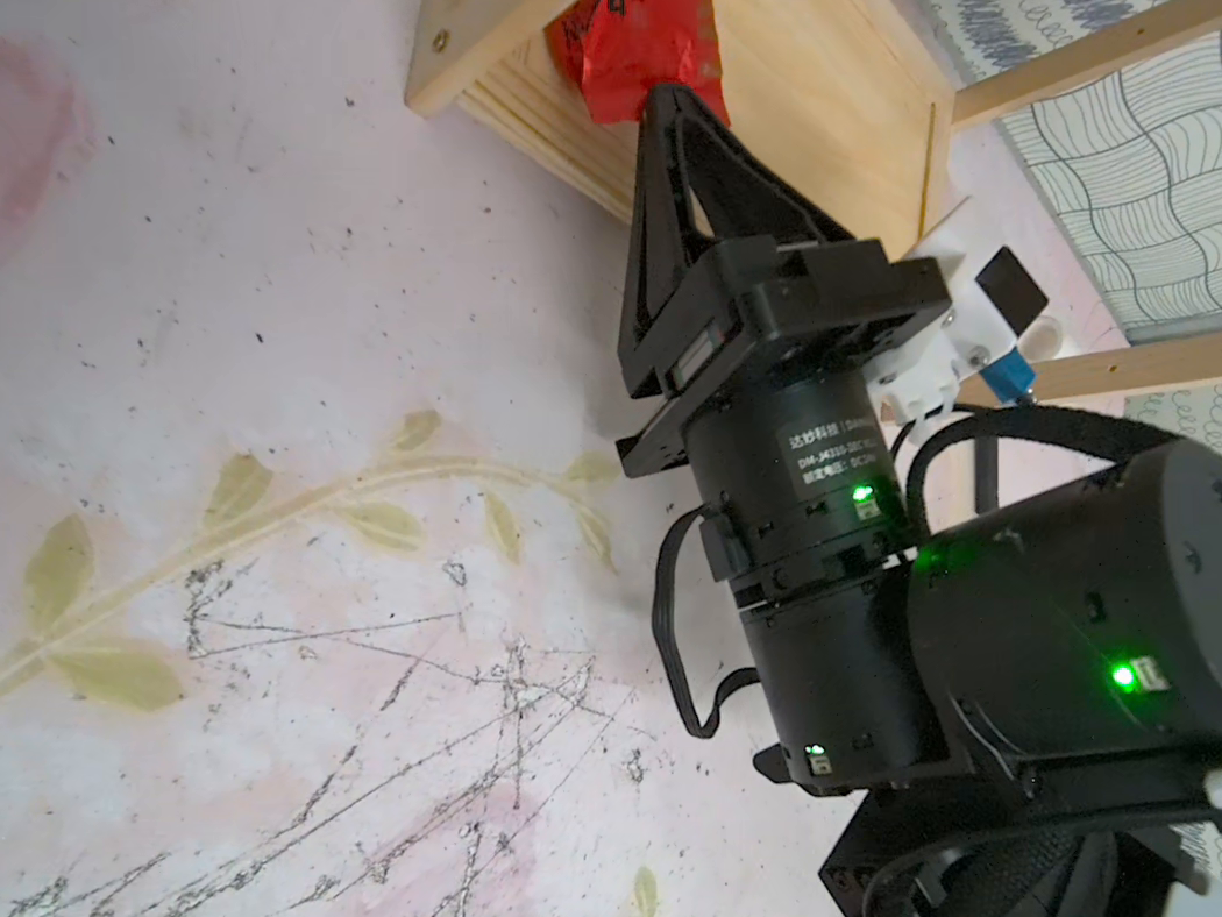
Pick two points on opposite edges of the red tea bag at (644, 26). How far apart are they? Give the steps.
Actual size ~ 5.6 cm
Edge pixels: (548, 41), (712, 17)
Size in the image = sqrt((712 - 548)**2 + (41 - 17)**2) = 166 px
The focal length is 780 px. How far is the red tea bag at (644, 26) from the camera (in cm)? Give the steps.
Distance = focal length * actual size / size in the image = 780 * 5.6 / 166 = 26.3 cm
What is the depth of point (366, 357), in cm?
23.7
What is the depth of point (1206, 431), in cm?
77.4
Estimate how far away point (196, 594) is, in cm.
20.6
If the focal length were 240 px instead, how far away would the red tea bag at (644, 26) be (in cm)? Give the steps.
Distance = focal length * actual size / size in the image = 240 * 5.6 / 166 = 8.1 cm
